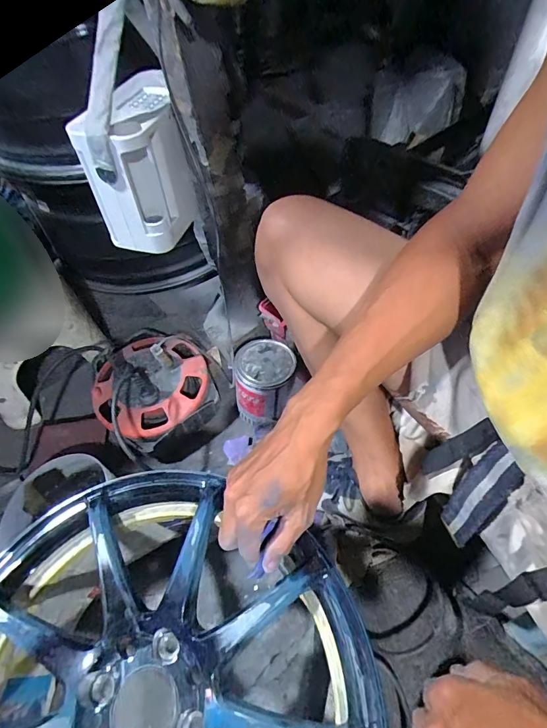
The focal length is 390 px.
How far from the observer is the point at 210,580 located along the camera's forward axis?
0.573 m

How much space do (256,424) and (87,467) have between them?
281mm

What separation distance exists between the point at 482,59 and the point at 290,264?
966 millimetres

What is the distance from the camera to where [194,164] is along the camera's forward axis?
1.615 ft

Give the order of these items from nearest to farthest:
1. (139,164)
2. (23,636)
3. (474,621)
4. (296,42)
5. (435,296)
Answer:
(435,296)
(23,636)
(139,164)
(474,621)
(296,42)

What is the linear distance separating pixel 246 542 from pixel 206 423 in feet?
1.194

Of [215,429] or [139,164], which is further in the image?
[215,429]

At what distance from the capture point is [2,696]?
0.418 m

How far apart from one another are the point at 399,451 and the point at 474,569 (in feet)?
0.734

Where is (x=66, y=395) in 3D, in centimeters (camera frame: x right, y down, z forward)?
(-38.8, 5.9, 73.0)

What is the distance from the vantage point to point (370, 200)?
2.140 ft

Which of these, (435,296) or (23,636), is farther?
(23,636)

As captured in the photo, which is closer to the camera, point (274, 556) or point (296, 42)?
point (274, 556)

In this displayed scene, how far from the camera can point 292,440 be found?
1.116 feet

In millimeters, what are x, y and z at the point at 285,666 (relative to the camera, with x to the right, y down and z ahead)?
(15, 396, 510)

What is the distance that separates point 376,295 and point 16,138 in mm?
649

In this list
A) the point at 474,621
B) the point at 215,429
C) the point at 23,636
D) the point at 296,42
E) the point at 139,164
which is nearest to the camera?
the point at 23,636

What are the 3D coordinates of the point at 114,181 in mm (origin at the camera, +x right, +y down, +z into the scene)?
(-187, -214, 457)

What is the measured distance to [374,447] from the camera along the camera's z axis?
1.741ft

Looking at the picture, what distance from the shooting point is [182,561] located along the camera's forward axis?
411mm

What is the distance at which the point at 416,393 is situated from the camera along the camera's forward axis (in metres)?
0.392

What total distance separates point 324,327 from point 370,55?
96.0 centimetres

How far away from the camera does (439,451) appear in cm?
42.1
